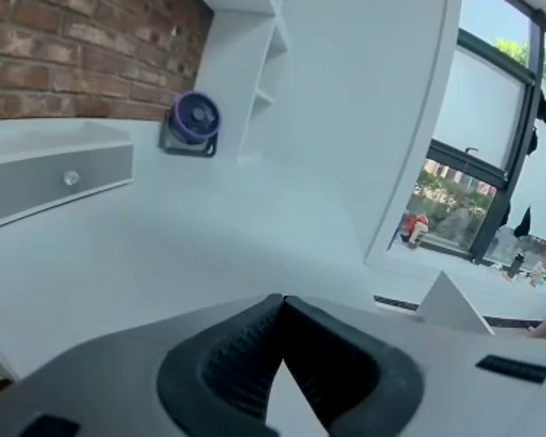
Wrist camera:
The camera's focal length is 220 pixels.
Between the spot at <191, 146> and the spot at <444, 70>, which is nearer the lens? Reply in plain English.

The spot at <191, 146> is closest.

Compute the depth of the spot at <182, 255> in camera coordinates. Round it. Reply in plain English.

Close to 9 in.

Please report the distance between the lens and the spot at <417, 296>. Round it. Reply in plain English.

The spot at <417, 296> sits about 52 in away.

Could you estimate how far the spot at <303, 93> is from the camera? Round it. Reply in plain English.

I'd estimate 36 in.

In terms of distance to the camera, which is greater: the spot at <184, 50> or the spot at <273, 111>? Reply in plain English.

Probably the spot at <273, 111>.

